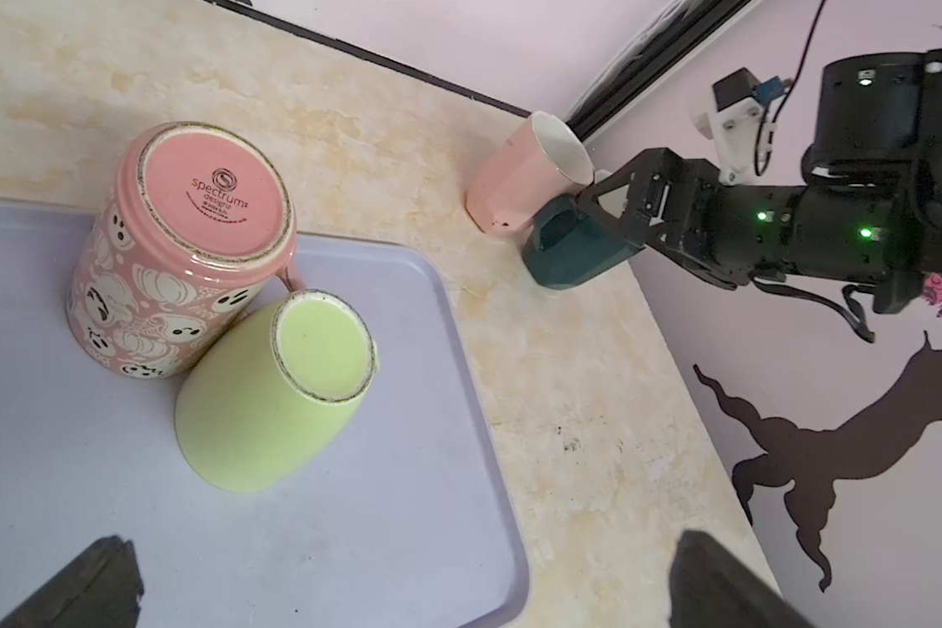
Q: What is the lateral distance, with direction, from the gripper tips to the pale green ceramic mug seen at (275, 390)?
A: 0.055 m to the left
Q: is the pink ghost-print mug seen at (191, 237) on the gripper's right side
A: no
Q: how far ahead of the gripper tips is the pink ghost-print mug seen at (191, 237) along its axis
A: 0.156 m
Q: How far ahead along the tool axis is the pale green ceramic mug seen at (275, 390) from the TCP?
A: 0.138 m
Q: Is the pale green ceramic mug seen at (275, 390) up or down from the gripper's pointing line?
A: down
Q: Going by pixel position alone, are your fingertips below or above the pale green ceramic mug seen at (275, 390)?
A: below
